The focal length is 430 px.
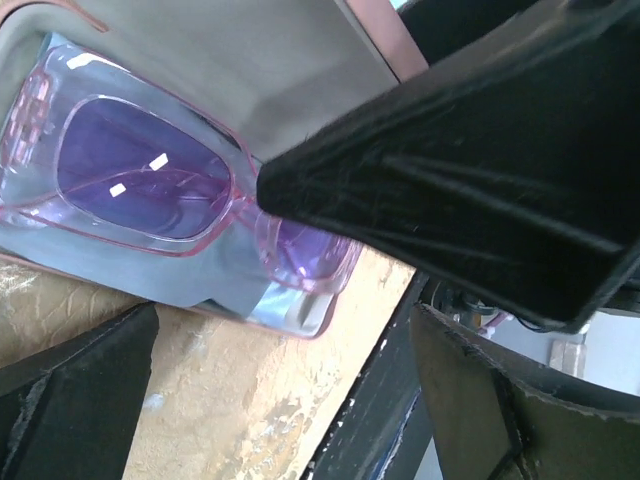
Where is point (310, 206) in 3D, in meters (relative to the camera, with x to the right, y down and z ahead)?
(-0.002, -0.008, 0.103)

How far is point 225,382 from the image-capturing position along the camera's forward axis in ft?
0.599

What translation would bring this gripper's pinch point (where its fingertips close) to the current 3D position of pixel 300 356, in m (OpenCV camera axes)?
(0.003, 0.034, 0.071)

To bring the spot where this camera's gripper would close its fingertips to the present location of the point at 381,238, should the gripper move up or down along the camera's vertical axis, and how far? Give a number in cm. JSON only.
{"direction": "up", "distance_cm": 2.6}

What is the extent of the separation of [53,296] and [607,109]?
0.481ft

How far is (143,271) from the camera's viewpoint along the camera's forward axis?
130 millimetres

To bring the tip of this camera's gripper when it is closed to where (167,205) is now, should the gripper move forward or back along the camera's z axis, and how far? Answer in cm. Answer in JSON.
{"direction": "back", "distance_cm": 1.8}

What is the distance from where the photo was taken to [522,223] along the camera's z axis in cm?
9.0

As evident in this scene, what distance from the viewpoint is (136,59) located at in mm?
121

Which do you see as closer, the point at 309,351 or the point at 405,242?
the point at 405,242

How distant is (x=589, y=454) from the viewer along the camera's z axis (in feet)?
0.193

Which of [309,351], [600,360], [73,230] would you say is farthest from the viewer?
[600,360]

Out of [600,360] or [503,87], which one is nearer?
[503,87]

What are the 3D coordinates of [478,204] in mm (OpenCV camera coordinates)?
(33, -7, 90)

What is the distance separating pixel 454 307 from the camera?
324 mm

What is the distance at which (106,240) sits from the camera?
4.74 inches

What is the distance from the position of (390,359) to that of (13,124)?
0.790ft

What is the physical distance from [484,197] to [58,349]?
102 mm

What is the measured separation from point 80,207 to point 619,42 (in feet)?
0.400

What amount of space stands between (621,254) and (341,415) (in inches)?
7.90

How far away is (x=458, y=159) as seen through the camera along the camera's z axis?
8.7cm

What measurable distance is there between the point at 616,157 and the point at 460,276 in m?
0.038

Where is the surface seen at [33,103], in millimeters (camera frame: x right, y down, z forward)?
(-72, -34, 105)

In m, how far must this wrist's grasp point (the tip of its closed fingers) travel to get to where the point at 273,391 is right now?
0.076

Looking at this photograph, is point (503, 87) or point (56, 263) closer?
point (503, 87)

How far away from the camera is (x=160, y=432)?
16.0cm

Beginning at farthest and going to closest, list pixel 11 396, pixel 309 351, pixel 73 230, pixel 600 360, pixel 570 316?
pixel 600 360 > pixel 309 351 > pixel 73 230 > pixel 570 316 > pixel 11 396
